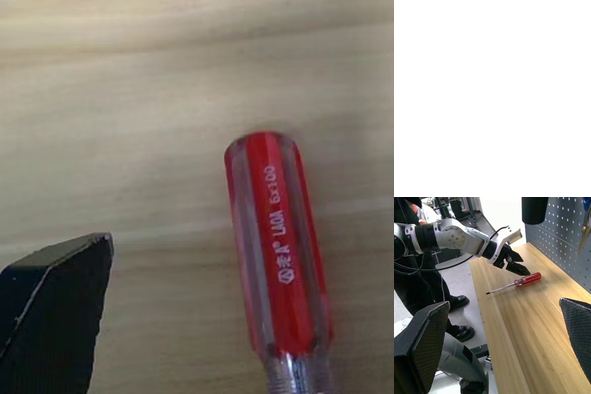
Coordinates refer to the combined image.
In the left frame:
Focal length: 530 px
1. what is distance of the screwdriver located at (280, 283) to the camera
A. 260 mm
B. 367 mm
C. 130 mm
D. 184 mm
C
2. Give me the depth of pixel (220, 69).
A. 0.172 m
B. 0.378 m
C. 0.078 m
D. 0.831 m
A
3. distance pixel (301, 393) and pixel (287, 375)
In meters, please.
0.005 m.
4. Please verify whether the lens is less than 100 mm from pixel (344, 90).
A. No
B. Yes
A
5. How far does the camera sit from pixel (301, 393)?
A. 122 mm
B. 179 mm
A
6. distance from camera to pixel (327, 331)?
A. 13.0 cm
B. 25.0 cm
A
